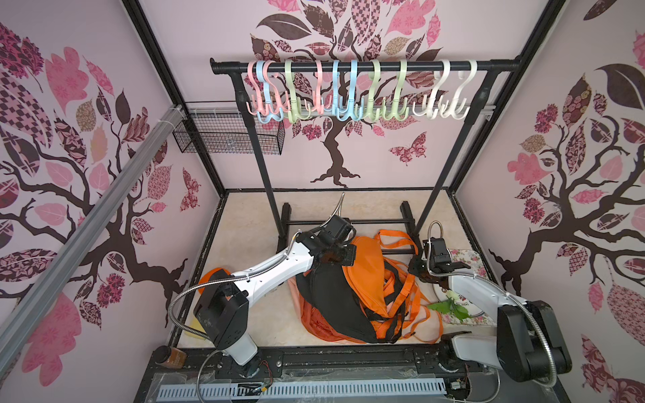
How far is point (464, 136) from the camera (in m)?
0.657
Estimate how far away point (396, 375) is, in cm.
73.0
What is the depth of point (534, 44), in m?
0.767
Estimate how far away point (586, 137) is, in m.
0.636
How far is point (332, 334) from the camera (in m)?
0.715
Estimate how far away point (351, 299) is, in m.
0.768
